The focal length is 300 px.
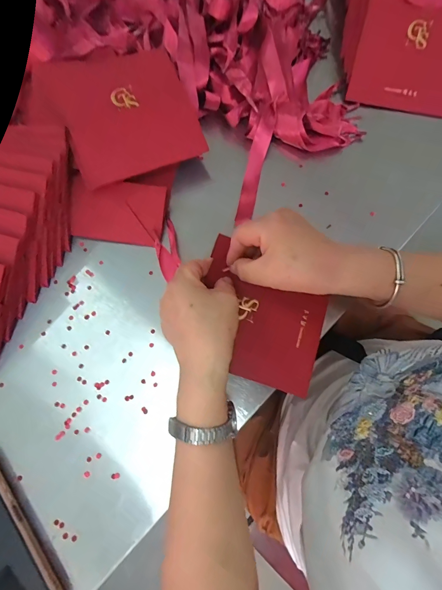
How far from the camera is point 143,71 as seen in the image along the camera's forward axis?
0.361m

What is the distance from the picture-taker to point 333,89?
41.3 cm

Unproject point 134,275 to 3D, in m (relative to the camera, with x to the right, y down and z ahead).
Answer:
(-0.101, -0.023, 0.350)

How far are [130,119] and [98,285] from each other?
196 millimetres

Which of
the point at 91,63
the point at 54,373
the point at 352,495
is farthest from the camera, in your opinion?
the point at 91,63

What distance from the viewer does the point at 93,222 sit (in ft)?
1.152

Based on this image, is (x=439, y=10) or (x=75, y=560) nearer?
(x=75, y=560)

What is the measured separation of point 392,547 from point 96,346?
0.296 metres

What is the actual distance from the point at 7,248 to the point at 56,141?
0.431 feet

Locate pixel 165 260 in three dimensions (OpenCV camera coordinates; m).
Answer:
(-0.064, -0.039, 0.344)

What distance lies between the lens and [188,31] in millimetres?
382

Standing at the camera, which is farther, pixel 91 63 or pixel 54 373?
pixel 91 63

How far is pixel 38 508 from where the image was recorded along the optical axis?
29.1cm

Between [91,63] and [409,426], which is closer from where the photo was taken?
[409,426]

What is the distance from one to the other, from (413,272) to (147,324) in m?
0.273

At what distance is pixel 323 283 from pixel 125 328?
0.215 metres

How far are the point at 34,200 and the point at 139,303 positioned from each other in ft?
0.502

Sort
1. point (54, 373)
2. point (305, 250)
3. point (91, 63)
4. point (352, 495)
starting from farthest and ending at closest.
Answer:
1. point (91, 63)
2. point (54, 373)
3. point (305, 250)
4. point (352, 495)

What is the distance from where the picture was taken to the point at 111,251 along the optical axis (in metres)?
0.356

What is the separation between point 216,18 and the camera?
0.380m

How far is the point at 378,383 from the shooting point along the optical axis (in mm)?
295

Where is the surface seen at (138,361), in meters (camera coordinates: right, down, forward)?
(-0.089, 0.072, 0.324)

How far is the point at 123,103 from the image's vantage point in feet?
1.138
